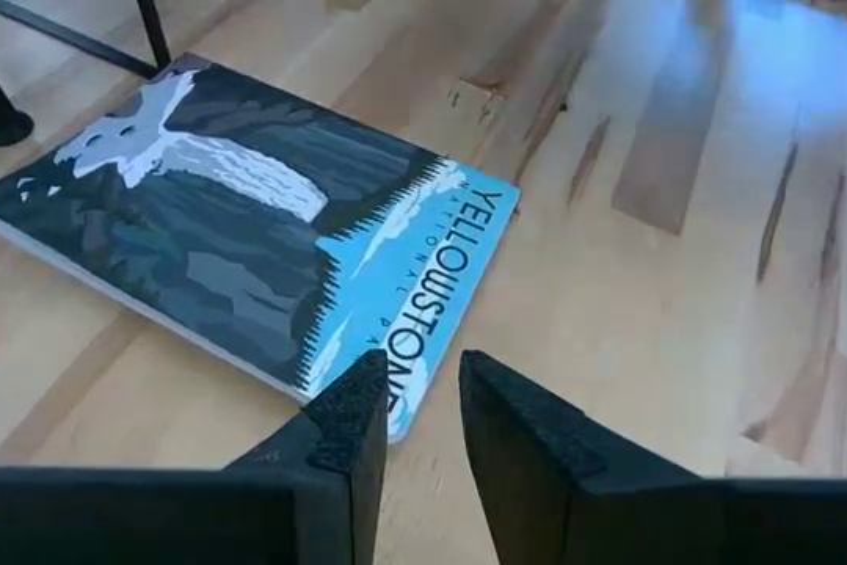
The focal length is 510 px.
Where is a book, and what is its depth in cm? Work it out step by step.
Location: (276, 228)
Endpoints: (78, 135), (460, 319)
Apparent span = sqrt((460 - 78)**2 + (319 - 135)**2) = 424 px
Physical span ~ 21.0 cm
Distance from the camera = focal length * physical span / apparent span = 510 * 21.0 / 424 = 25.3 cm
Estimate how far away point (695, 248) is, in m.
0.288
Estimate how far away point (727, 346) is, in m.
0.256
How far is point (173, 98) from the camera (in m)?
0.282
